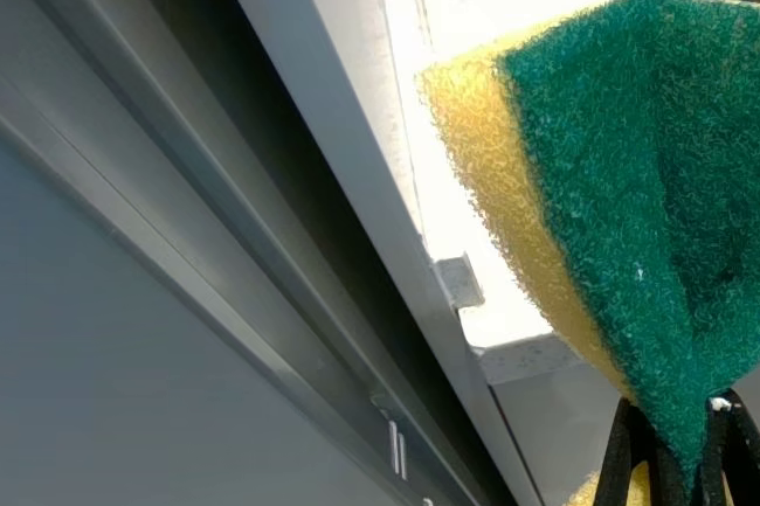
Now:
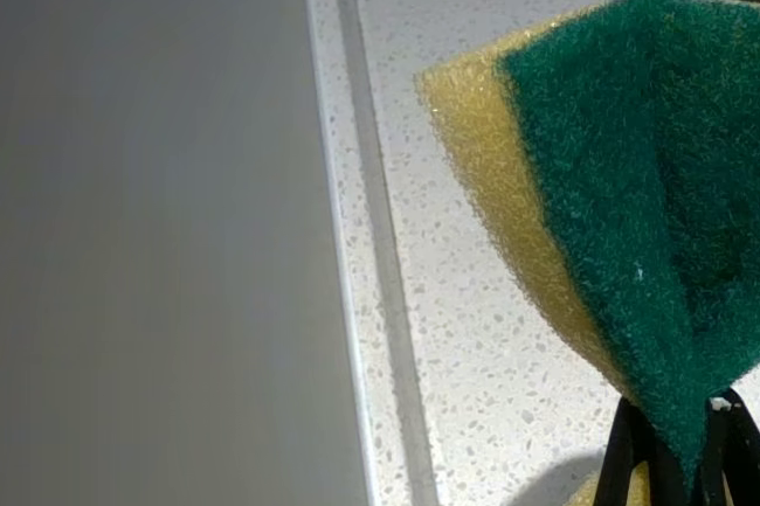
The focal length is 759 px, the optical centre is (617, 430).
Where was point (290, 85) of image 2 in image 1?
out of view
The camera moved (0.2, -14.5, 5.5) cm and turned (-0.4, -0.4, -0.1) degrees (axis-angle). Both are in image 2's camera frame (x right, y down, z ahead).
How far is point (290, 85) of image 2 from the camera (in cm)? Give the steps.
Same point in image 1: out of view, so can't triangulate
Estimated depth ~ 31.7 cm
